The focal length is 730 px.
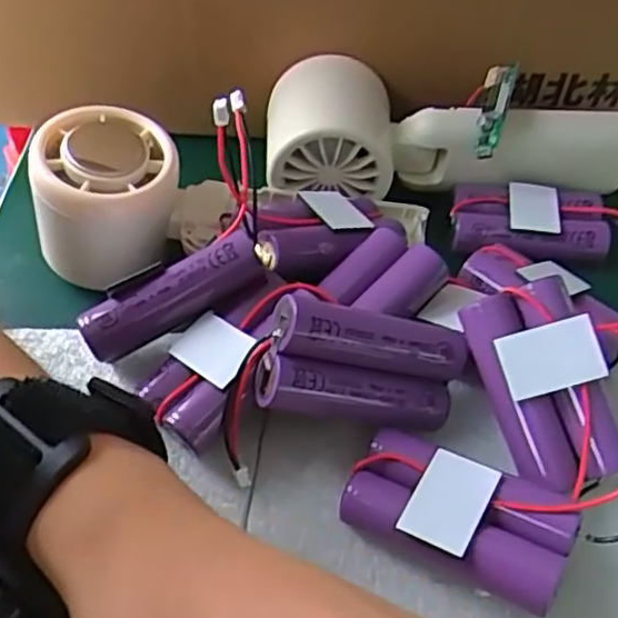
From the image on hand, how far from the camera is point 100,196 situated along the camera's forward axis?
10.54 inches

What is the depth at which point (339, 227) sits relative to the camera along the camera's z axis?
28.8 cm

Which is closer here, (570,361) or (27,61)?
(570,361)

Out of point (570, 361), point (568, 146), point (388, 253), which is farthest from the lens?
point (568, 146)

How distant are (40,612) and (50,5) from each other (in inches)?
9.98

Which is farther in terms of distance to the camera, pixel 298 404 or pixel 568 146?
pixel 568 146

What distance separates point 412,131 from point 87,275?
6.09 inches

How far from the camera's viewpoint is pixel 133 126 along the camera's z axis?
29.0cm

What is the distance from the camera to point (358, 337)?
0.757 ft

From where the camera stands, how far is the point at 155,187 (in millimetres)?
279

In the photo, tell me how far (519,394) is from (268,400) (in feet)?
0.258

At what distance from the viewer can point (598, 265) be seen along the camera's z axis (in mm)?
323

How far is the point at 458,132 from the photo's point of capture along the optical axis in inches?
12.78

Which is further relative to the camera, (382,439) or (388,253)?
(388,253)

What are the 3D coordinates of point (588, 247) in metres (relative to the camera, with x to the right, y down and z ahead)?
(0.120, -0.026, 0.320)

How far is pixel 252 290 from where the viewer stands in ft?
0.846

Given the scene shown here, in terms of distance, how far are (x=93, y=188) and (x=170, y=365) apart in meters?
0.075

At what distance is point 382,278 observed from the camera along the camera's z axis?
0.270 meters

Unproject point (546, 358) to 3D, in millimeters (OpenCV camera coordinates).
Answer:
(75, 16, 234)

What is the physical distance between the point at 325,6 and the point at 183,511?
27.0cm

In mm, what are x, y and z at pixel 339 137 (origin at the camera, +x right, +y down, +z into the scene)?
(13, -71, 306)

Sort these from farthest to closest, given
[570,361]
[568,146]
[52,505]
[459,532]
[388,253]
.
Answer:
[568,146] → [388,253] → [570,361] → [459,532] → [52,505]

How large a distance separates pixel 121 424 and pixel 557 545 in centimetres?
12.7
